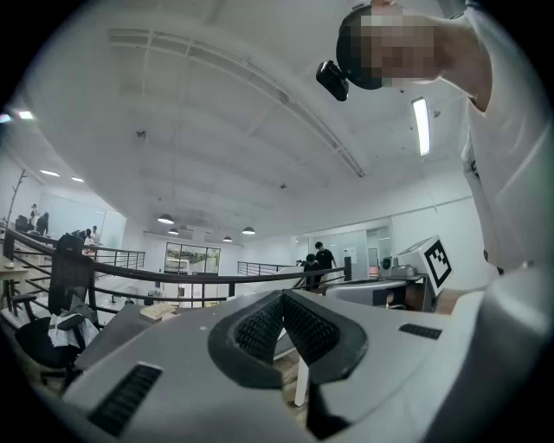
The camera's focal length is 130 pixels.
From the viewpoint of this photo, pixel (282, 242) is 5.6 meters away.
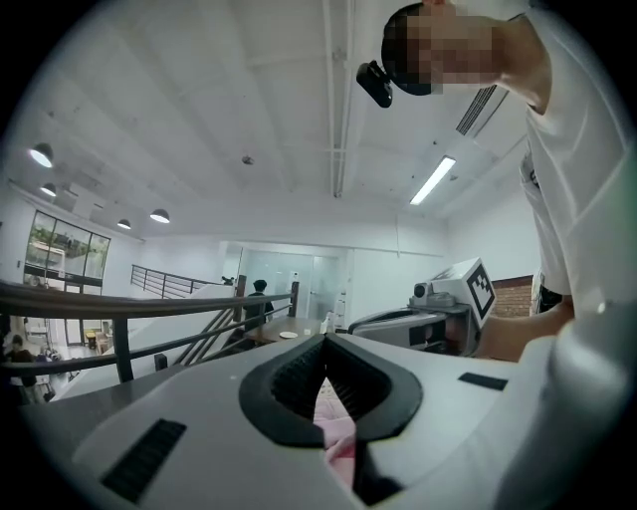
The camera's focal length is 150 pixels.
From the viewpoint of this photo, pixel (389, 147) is 2.0 meters away.
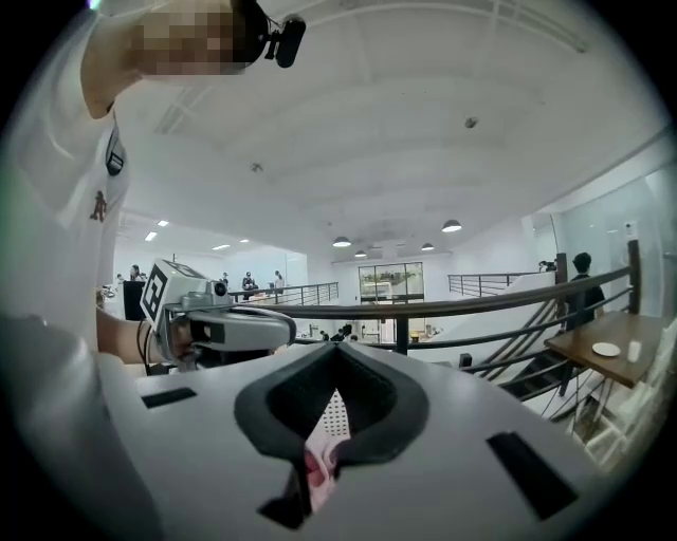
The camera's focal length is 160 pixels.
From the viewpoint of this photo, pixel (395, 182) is 3.6 meters away.
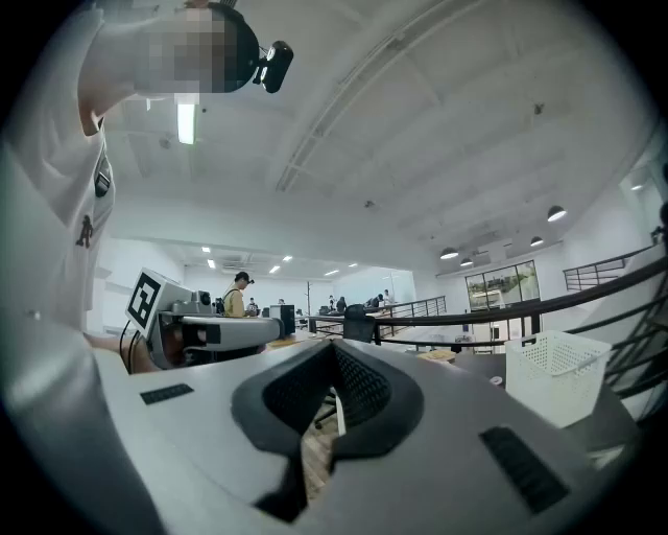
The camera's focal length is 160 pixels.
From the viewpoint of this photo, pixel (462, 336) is 5.7 meters away.
